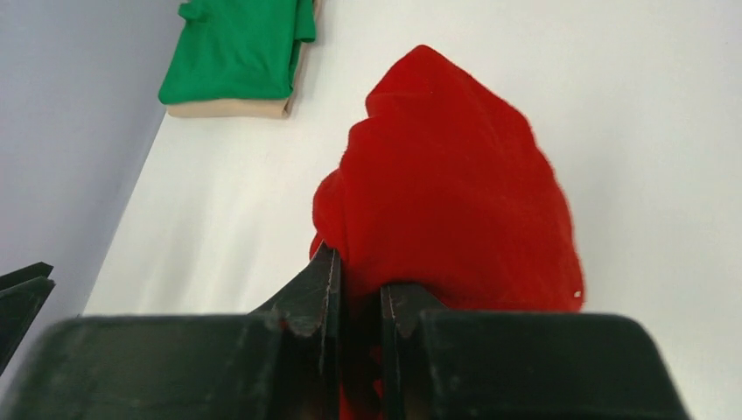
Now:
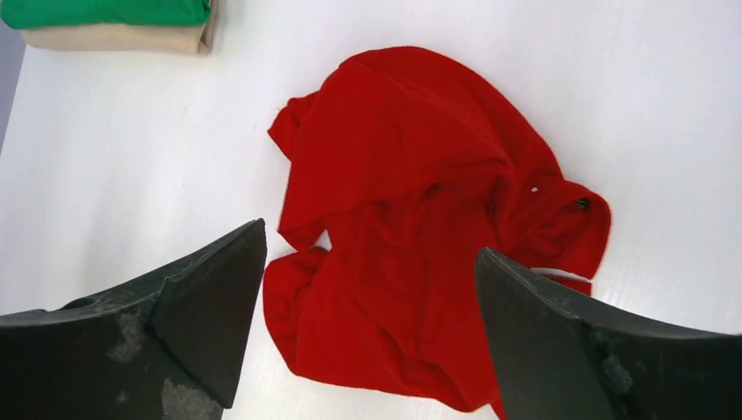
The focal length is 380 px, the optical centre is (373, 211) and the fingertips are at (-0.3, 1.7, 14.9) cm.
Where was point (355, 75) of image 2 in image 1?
[380, 139]
